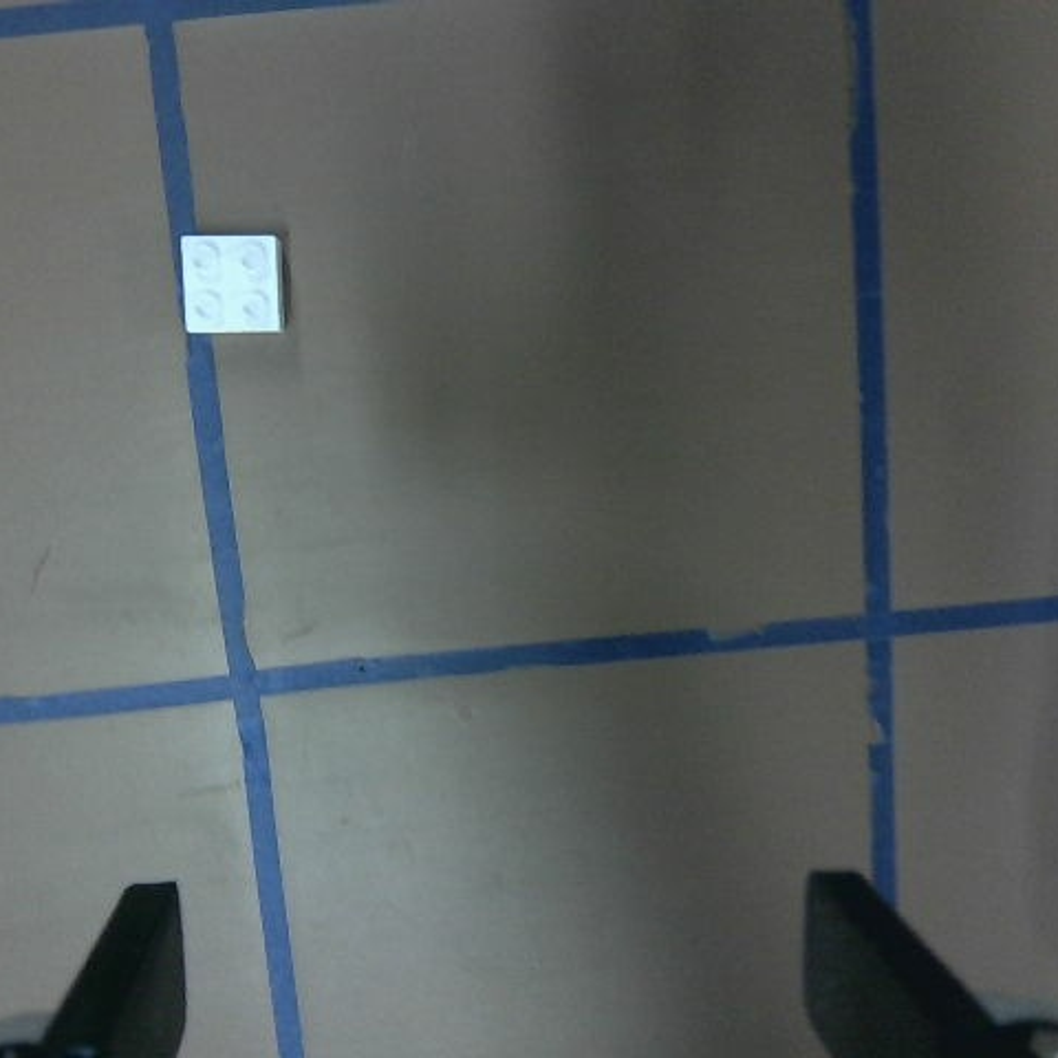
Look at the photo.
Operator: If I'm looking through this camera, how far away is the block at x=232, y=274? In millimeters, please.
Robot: 345mm
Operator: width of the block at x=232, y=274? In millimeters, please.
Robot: 33mm
